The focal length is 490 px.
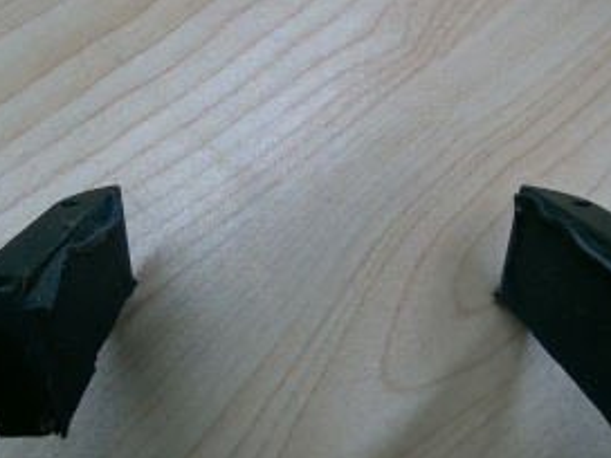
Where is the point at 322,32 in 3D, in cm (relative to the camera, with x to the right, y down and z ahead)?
(0.4, -5.4, 13.3)

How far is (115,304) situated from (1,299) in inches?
1.11

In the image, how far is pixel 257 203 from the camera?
11.3 centimetres

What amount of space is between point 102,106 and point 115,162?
17 millimetres

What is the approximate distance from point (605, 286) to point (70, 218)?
0.083 meters

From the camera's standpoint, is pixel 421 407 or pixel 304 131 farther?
pixel 304 131

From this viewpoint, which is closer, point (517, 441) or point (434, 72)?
point (517, 441)

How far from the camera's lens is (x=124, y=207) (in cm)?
11.1

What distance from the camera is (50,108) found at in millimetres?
120

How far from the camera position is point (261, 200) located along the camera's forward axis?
113 mm

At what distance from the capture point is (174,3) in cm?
13.6

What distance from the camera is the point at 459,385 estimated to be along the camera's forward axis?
0.327ft

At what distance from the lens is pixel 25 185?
0.369 feet

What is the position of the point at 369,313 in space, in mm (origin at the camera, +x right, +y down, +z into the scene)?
(13, 18, 104)

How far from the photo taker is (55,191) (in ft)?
0.368

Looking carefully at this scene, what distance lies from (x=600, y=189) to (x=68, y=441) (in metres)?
0.129

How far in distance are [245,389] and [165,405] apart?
0.016 metres

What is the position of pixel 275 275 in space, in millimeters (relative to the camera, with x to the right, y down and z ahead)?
(-7, 10, 107)

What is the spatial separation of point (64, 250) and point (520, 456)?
0.091m

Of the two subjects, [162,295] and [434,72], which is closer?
[162,295]

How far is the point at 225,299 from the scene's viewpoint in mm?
104
